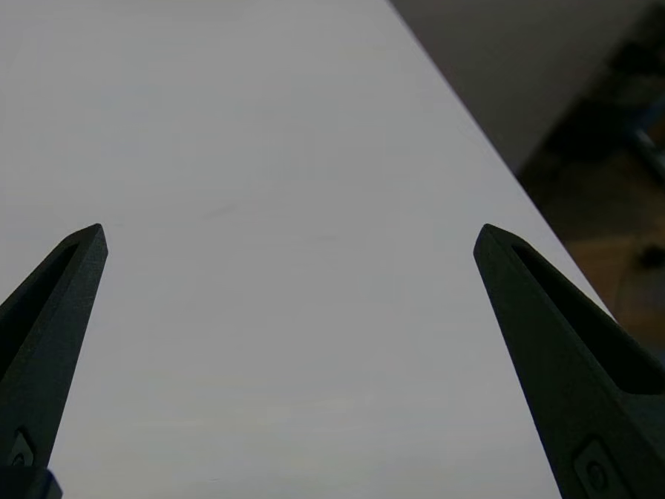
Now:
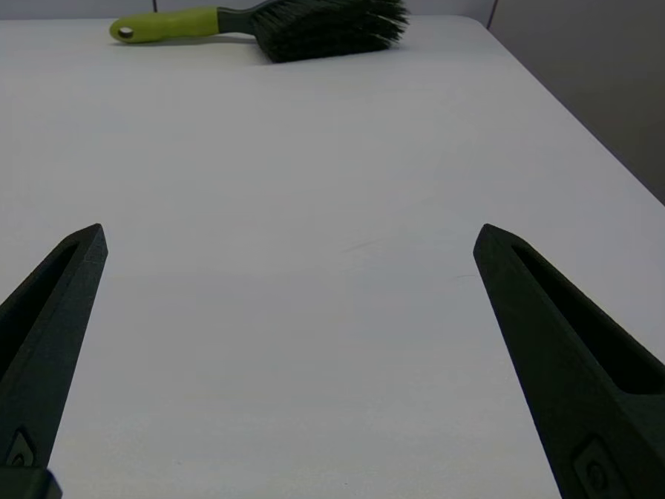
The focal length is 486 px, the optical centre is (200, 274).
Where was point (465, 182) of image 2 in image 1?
[364, 171]
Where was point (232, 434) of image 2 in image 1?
[120, 433]
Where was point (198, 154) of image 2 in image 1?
[101, 115]
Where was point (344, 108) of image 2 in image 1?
[257, 75]
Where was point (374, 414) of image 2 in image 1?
[255, 412]
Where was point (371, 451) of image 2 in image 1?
[250, 449]
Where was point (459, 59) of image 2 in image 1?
[374, 33]
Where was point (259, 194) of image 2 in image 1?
[162, 168]
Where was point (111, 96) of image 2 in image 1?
[8, 31]
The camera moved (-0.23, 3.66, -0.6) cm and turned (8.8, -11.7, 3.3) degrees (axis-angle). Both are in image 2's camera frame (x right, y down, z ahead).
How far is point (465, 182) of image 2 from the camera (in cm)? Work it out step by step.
In image 1: (364, 171)
Lens distortion: too large to triangulate
Estimated depth ~ 36.1 cm
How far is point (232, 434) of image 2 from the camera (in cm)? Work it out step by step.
In image 1: (120, 433)
Lens distortion: small
Corrected for the turn = (120, 433) rotated by (-8.8, 11.7, -3.3) degrees = (230, 520)
Shift in y = 520 - 434 = 86 px
Pixels from centre = 520 - 274 = 246 px
Depth = (focal length * move down - pixels from centre * move ahead) / shift = (486 * 3.66 - 246 * (-0.6)) / 86 = (1778.76 - (-147.6)) / 86 = 1926.36 / 86 = 22.4 cm
